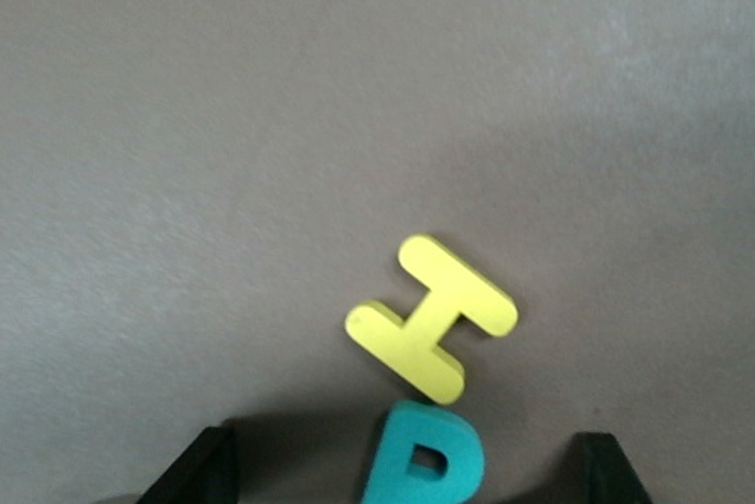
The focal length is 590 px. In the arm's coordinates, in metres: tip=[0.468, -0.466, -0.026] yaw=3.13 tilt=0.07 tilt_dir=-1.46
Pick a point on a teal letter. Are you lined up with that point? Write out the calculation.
Teal letter: pixel (407, 489)
Where the gripper would land: (410, 461)
Error right in the picture: about 0.001 m
Error up in the picture: about 0.004 m
Picture right, in the arm's axes = (cos(yaw), sin(yaw)) = (cos(3.13), sin(3.13)) = (-1.000, 0.012)
Picture up, in the arm's axes = (-sin(yaw), cos(yaw)) = (-0.012, -1.000)
Move = error right * picture right + error up * picture up = 0.001 * (-1.000, 0.012) + 0.004 * (-0.012, -1.000) = (-0.001, -0.004) m
New position = tip + move = (0.468, -0.466) + (-0.001, -0.004) = (0.467, -0.470) m
Distance to move = sqrt((-0.001)^2 + (-0.004)^2) = 0.004 m
Lined up (within 0.02 m)? 0.004 < 0.02, so yes
